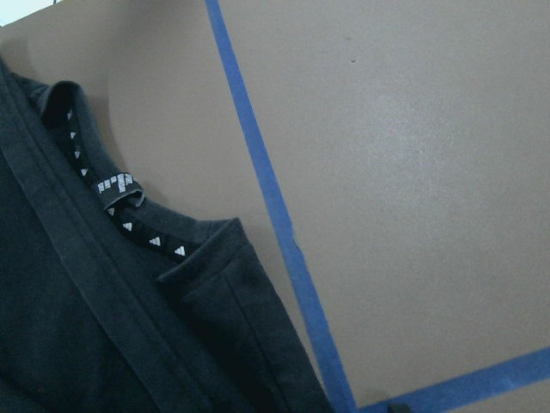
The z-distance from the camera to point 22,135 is 26.8 centimeters.
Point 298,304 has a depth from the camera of 18.3 centimeters.
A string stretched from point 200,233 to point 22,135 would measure 15.7 centimeters.
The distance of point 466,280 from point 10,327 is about 22.8 centimeters.
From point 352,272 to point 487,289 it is 5.6 centimeters.
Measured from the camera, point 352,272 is 18.4 centimeters away.
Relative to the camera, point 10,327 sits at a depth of 21.0 centimeters.
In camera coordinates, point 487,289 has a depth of 16.6 centimeters.
